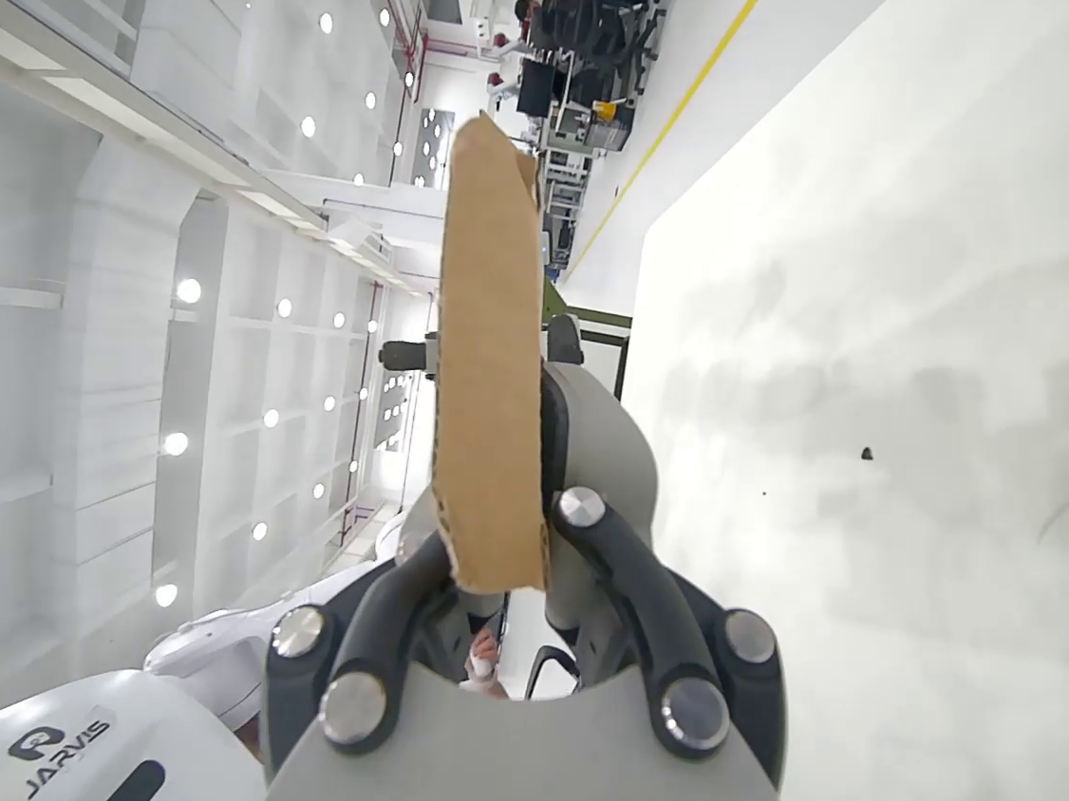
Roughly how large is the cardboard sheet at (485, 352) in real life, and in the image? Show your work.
Physical size ≈ 9.4 cm
Edges: (481, 115), (491, 592)
Size in the image = √((491 - 481)² + (592 - 115)²) = 477 px
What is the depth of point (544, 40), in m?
2.911
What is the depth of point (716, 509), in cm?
41.3
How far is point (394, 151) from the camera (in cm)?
649.5
